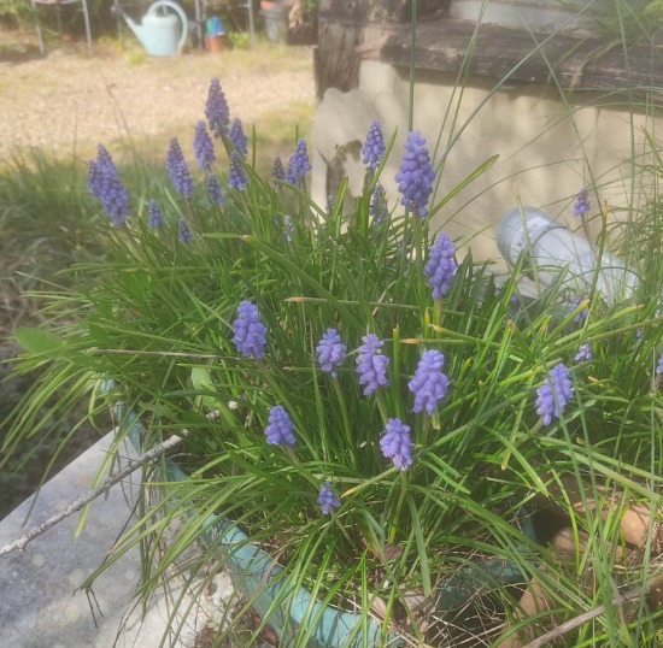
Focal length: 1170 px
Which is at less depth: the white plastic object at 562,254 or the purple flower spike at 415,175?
Closer: the purple flower spike
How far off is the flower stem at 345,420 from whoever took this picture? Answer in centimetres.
That's 80.1cm.
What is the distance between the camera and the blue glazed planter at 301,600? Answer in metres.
It's about 0.792m away.
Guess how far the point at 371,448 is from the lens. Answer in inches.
Roughly 33.0in from the viewpoint.
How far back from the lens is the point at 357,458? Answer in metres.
Somewhere near 0.835m.
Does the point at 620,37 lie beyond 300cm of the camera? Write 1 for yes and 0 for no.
0
